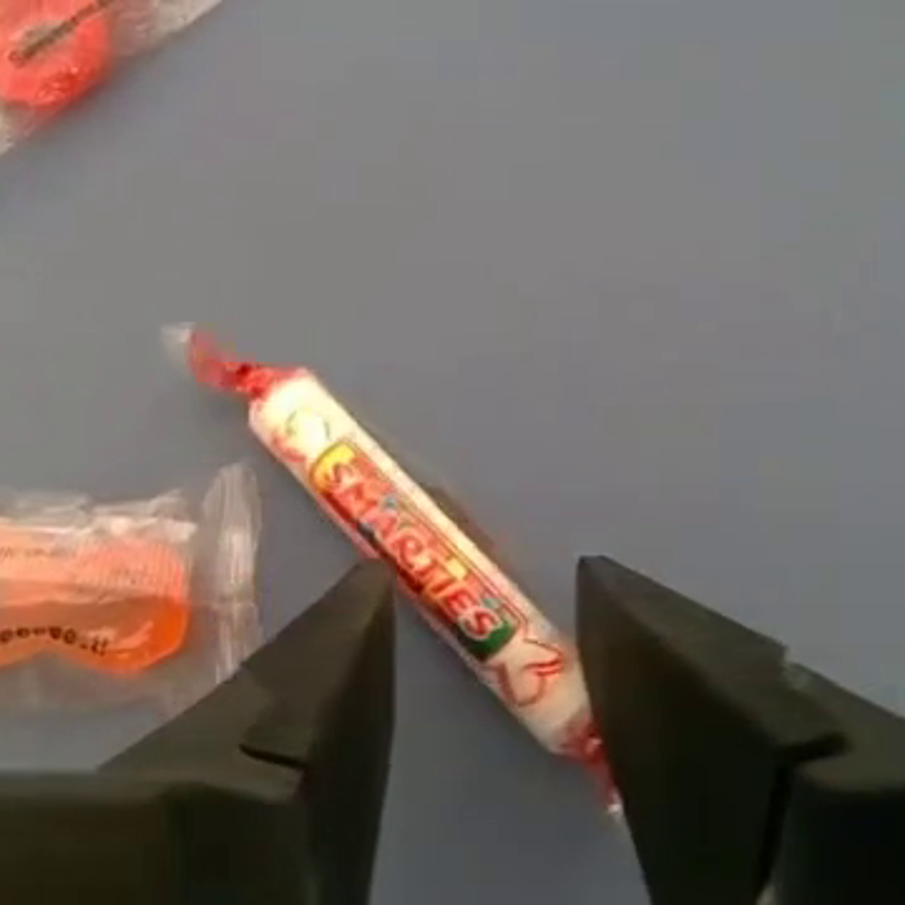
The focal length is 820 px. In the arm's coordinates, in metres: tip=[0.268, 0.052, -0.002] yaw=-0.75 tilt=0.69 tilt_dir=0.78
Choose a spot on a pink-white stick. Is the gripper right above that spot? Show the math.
Pink-white stick: pixel (411, 566)
Spot straight below the gripper: (477, 604)
Error right in the picture ≈ -0.009 m
Error up in the picture ≈ 0.005 m
Picture right, in the arm's axes = (cos(yaw), sin(yaw)) = (cos(-0.75), sin(-0.75)) = (0.732, -0.682)
Picture up, in the arm's axes = (-sin(yaw), cos(yaw)) = (0.682, 0.732)
Move = error right × picture right + error up × picture up = -0.009 × (0.732, -0.682) + 0.005 × (0.682, 0.732) = (-0.003, 0.010) m
New position = tip + move = (0.268, 0.052) + (-0.003, 0.010) = (0.265, 0.062) m
Length of the move = √((-0.003)² + 0.010²) = 0.010 m
Lined up (within 0.02 m)? 0.010 < 0.02, so yes
